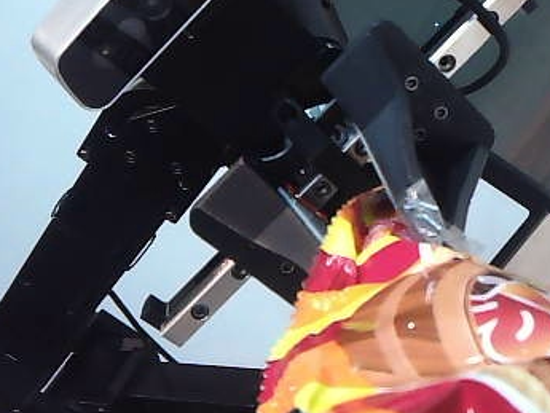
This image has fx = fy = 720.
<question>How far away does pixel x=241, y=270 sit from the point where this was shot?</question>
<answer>I'd say 26 cm.</answer>
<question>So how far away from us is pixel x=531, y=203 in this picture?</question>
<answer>Pixel x=531, y=203 sits about 104 cm away.</answer>
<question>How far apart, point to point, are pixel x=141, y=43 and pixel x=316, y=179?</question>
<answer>7 cm or so.</answer>
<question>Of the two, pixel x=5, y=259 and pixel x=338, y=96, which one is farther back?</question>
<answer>Pixel x=5, y=259, by depth.</answer>
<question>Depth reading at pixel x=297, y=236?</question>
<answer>23 cm or so.</answer>
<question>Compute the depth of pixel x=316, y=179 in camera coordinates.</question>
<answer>Roughly 24 cm.</answer>
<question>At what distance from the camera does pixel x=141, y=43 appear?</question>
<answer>Roughly 22 cm.</answer>
